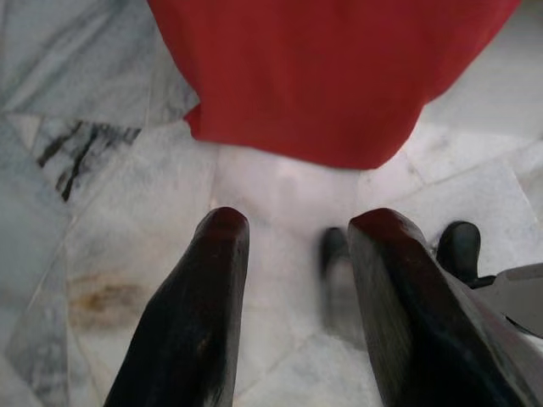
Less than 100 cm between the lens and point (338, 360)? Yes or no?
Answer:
yes
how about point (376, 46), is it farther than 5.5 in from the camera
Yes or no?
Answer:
yes
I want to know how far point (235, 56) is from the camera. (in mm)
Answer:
around 332 mm
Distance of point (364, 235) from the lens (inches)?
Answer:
around 3.5 in
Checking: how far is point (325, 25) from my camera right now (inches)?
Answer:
around 11.4 in
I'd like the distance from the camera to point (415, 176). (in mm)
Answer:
around 617 mm
